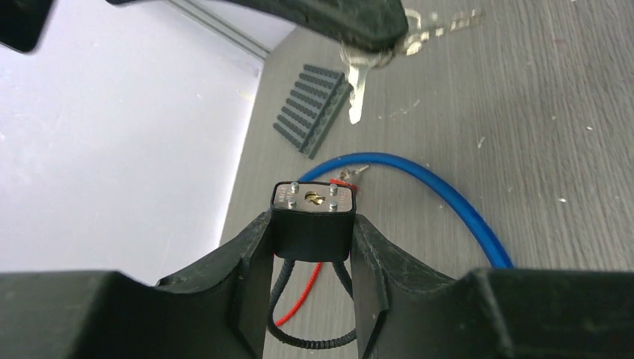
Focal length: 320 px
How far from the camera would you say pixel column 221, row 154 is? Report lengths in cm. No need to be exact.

73 centimeters.

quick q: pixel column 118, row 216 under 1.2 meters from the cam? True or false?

True.

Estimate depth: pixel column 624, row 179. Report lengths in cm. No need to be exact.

About 18 centimeters.

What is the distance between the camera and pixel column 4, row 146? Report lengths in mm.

503 millimeters, roughly.

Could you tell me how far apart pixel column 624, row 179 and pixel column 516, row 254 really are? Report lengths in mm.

About 73 millimeters.

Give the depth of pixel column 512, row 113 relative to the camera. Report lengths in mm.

Maybe 250 millimeters.

